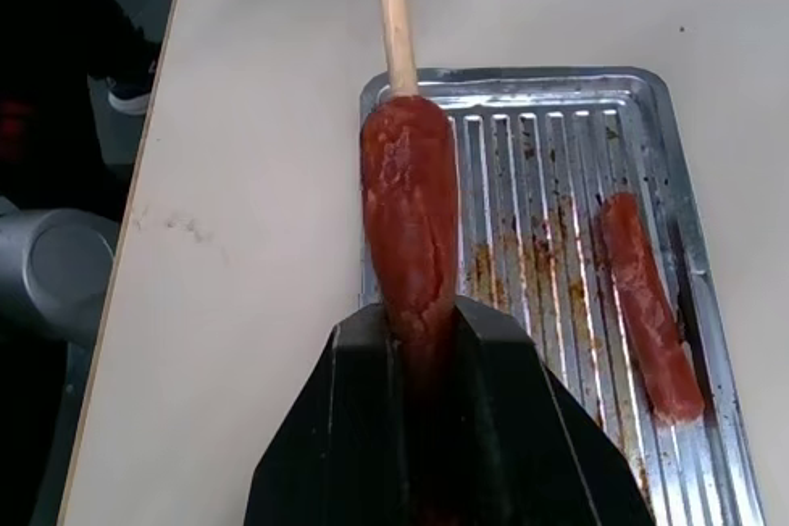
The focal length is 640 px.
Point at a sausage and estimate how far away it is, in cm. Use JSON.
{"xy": [667, 373], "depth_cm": 24.3}
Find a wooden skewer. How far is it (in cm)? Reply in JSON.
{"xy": [399, 33], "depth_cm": 11.1}
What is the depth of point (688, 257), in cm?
26.2
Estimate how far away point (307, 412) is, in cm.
6.9
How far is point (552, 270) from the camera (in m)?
0.27
